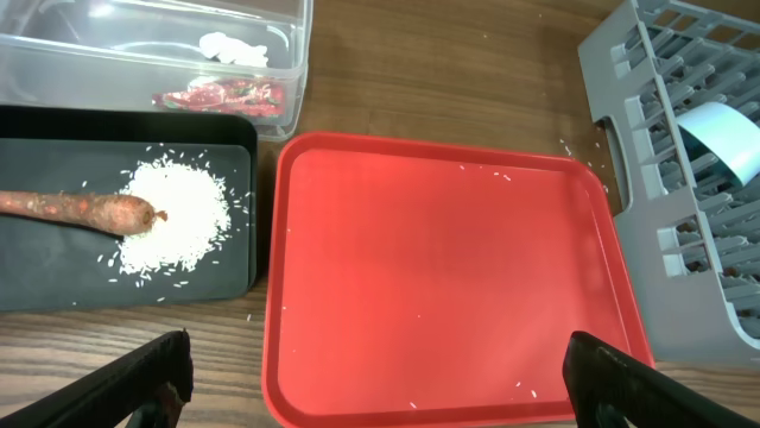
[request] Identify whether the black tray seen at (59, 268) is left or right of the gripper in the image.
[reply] Left.
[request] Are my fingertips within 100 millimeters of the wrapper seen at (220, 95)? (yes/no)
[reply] No
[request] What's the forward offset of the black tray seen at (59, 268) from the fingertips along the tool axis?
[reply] 20.9 centimeters more.
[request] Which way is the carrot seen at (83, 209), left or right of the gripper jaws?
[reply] Going by the photo, left.
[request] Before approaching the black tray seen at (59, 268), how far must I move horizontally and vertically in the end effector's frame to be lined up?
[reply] Move 28.1 centimeters to the left and 11.6 centimeters down.
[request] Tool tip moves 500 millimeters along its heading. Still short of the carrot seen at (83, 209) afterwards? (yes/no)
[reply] No
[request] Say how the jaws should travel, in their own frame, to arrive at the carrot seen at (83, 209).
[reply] Measured from the fingertips in the gripper frame, the carrot seen at (83, 209) lies 25.7 centimeters to the left, 6.9 centimeters down and 22.8 centimeters forward.
